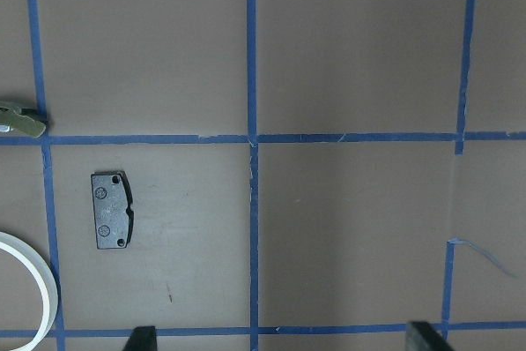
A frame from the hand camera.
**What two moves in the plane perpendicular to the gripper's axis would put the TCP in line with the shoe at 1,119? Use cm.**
left 28.3 cm; up 9.7 cm

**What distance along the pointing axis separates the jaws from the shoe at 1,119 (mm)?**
around 297 mm

